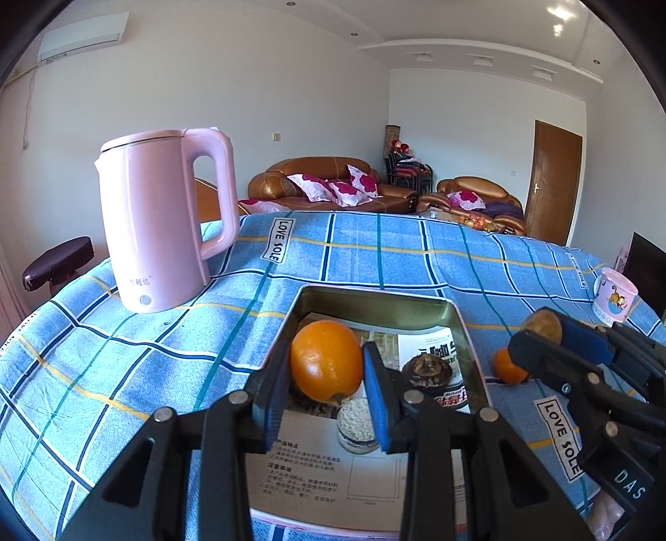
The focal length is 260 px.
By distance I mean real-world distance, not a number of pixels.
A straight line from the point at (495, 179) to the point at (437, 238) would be 401.6 cm long.
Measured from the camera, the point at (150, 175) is 21.1 cm away.
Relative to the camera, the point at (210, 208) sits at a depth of 97.1 cm.
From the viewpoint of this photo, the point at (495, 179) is 311.6 cm away.
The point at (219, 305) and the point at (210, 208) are 86.2 cm apart.
